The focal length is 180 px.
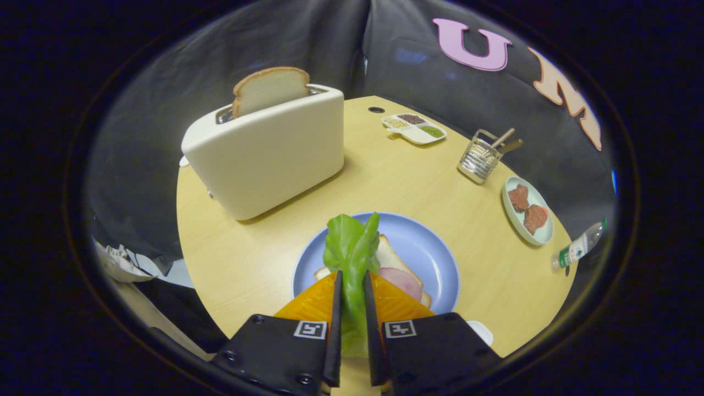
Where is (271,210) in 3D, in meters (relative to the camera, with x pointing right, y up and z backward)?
(-0.138, -0.010, -0.268)

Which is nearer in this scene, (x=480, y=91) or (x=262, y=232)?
(x=262, y=232)

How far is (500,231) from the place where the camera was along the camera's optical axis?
26.8 centimetres

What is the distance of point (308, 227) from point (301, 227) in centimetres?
1.1

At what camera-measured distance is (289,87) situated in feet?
0.463

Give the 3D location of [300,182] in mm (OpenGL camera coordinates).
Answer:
(-84, 39, -259)

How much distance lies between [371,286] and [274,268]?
162 millimetres

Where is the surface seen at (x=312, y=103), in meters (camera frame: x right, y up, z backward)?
(-0.050, 0.130, -0.168)

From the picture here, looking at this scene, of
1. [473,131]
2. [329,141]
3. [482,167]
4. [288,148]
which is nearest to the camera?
[288,148]

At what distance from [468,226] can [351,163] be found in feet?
0.853

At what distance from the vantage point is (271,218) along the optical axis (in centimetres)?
25.9

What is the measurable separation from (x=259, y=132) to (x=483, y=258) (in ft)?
1.228

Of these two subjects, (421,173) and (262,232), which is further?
(421,173)

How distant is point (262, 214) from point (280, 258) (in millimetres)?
91

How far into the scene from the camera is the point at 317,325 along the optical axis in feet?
0.212

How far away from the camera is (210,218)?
0.249 meters

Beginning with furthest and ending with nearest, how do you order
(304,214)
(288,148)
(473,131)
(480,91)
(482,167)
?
1. (473,131)
2. (480,91)
3. (482,167)
4. (304,214)
5. (288,148)

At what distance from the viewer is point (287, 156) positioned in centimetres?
20.3

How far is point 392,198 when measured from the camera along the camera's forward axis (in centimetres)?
30.2

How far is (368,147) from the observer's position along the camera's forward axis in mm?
382

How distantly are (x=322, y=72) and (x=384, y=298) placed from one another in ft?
2.825

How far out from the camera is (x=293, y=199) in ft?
0.926

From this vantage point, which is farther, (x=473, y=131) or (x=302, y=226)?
(x=473, y=131)
